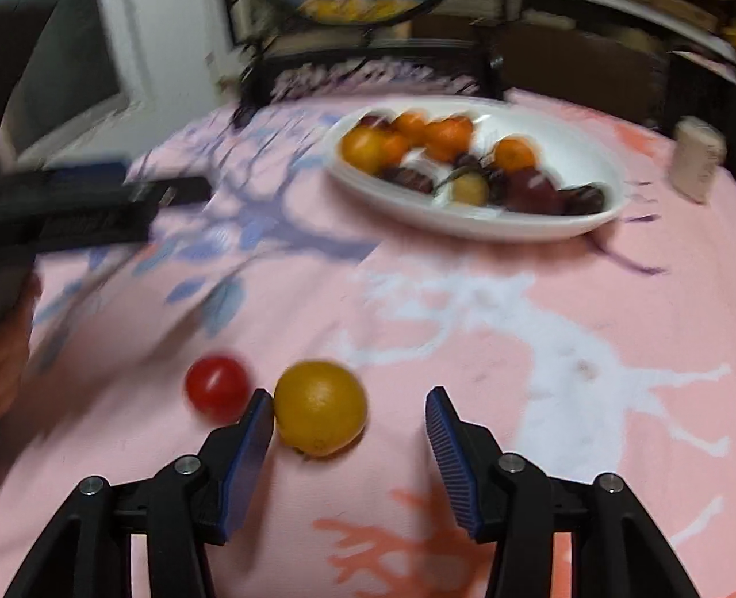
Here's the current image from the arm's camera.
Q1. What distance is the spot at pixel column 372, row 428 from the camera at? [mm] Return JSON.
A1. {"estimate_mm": 139}

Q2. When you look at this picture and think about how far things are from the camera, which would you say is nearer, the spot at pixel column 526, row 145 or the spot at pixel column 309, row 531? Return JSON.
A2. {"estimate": "spot at pixel column 309, row 531"}

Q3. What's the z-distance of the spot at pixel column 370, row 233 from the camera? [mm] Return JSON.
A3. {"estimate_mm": 228}

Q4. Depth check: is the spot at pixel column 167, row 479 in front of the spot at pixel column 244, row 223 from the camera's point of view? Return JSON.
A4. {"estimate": true}

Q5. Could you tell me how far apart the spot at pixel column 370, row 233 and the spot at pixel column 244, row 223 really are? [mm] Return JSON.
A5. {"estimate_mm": 96}

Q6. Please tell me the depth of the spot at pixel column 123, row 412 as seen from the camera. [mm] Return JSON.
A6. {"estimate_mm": 144}

